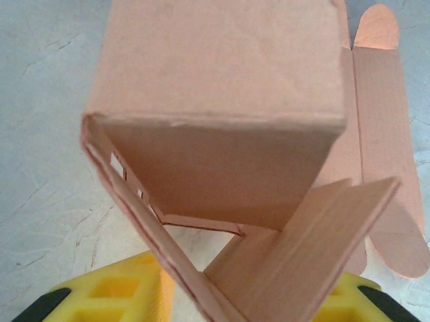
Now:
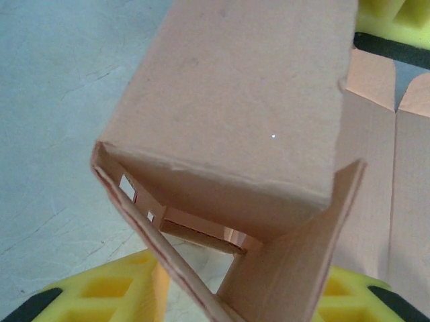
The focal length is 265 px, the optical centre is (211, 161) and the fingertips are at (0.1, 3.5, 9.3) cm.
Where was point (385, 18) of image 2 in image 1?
out of view
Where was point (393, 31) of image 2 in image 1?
out of view
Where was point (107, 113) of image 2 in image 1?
[76, 83]
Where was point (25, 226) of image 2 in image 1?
[10, 203]
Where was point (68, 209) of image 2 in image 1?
[51, 182]
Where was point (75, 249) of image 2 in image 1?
[64, 219]
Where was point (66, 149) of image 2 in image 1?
[39, 124]
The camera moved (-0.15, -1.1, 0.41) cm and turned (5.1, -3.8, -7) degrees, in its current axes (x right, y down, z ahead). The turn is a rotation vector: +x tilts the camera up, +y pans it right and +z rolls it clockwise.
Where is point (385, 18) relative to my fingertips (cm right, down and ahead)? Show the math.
Same point in image 1: out of view, so can't triangulate
Depth: about 7.3 cm
Right of the camera = (x - centre x) * depth / focal length = (385 - 211) * 7.3 / 265 = 4.8 cm
Down from the camera = (y - centre y) * depth / focal length = (18 - 161) * 7.3 / 265 = -3.9 cm
From the fingertips = (right, down, depth) - fingertips = (4.8, -3.9, 7.3) - (0.1, 3.5, 9.3) = (4.7, -7.4, -2.0) cm
Would the fingertips close on that exact spot? no
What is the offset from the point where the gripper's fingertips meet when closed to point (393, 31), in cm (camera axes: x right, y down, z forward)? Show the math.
Same point in image 1: out of view, so can't triangulate
Depth: about 7.4 cm
Right of the camera = (x - centre x) * depth / focal length = (393 - 211) * 7.4 / 265 = 5.1 cm
Down from the camera = (y - centre y) * depth / focal length = (31 - 161) * 7.4 / 265 = -3.6 cm
From the fingertips = (right, down, depth) - fingertips = (5.1, -3.6, 7.4) - (0.1, 3.5, 9.3) = (5.0, -7.1, -1.9) cm
Would the fingertips close on that exact spot? no
